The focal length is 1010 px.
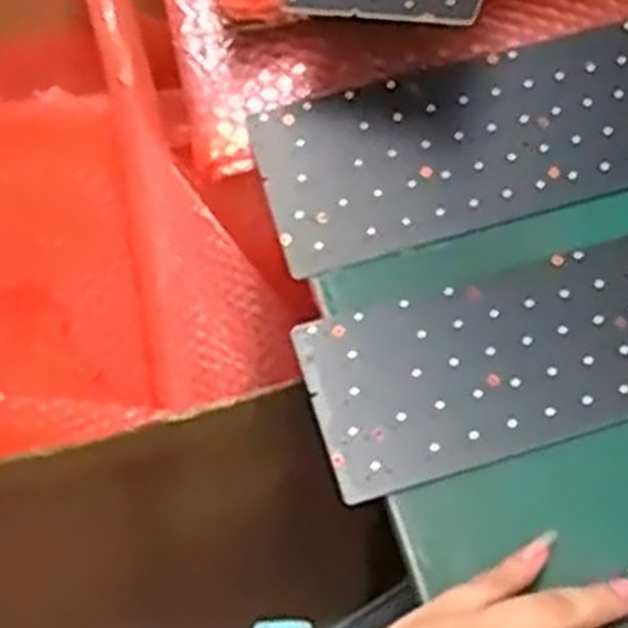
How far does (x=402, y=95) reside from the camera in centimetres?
53.9

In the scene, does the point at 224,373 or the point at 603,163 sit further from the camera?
the point at 224,373

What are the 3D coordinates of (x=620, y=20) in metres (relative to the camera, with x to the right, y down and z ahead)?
(0.175, -0.167, 0.558)

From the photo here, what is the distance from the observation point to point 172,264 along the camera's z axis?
779mm

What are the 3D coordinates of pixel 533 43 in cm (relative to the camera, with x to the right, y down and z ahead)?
(12.3, -15.1, 55.1)

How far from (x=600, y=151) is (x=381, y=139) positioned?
0.392ft

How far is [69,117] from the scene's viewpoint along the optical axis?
98.8 cm

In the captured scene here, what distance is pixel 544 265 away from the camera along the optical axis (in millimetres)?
510

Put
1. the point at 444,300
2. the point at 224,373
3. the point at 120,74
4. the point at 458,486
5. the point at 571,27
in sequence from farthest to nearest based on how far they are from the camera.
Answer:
1. the point at 120,74
2. the point at 224,373
3. the point at 571,27
4. the point at 444,300
5. the point at 458,486

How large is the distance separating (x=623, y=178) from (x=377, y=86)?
14.2cm

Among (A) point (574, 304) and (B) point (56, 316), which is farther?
(B) point (56, 316)

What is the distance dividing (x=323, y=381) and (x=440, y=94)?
17.6 centimetres

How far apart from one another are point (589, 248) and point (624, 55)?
122 mm

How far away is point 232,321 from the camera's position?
759 mm

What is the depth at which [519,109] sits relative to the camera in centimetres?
53.9

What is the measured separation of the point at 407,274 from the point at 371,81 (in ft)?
0.37

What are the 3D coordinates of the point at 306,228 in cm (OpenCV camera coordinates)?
(-0.4, -4.4, 51.9)

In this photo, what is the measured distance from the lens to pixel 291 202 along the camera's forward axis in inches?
20.51

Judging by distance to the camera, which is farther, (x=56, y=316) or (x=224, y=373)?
(x=56, y=316)

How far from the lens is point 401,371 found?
1.584 ft

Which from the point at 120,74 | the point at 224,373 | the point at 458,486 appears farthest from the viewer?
the point at 120,74

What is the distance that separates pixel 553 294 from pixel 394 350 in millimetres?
86

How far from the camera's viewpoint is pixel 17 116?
0.97 metres
